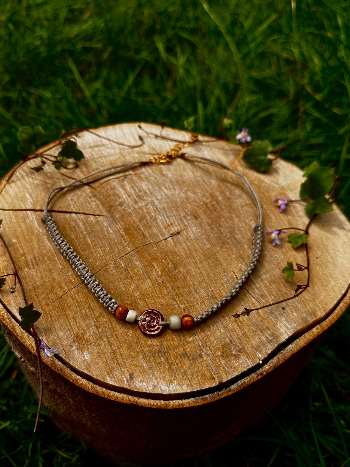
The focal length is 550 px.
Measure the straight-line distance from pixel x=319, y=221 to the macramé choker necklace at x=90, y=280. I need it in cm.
Straight line: 14.9 centimeters.

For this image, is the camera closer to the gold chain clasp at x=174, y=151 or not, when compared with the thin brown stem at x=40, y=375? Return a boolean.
False

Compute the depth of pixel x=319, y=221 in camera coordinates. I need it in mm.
Somewhere near 349 millimeters.

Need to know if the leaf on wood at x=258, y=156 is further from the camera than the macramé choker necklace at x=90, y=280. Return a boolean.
True

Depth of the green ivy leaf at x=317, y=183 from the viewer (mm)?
I'd estimate 344 millimeters.

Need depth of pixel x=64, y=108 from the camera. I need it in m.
Close to 0.506 meters.

